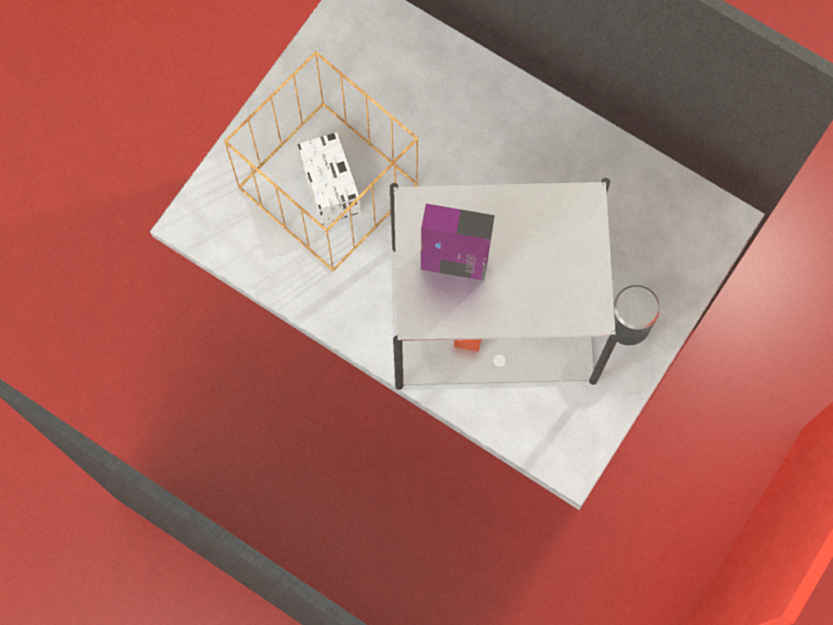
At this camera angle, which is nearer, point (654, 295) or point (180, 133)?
point (654, 295)

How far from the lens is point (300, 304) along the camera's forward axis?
259.8cm

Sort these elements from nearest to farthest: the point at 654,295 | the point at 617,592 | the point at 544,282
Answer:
the point at 544,282 → the point at 654,295 → the point at 617,592

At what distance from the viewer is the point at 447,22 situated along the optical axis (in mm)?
2908

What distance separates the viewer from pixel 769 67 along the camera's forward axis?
2.362 m

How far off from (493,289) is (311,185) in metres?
0.439

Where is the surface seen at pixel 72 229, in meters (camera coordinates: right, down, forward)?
(-0.803, -0.193, 3.629)

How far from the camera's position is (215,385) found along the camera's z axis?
352.7 centimetres

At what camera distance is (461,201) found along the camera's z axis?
2339mm

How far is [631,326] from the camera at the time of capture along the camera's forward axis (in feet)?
8.125

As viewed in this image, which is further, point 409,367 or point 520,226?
point 409,367

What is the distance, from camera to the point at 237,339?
3.557 m

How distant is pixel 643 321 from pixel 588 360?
0.133 metres

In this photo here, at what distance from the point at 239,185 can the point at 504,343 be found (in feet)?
1.727

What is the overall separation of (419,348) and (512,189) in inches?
14.23

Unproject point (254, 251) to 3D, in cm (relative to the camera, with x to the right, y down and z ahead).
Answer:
(-27.4, -10.2, 262.4)

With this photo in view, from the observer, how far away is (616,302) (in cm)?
248.7

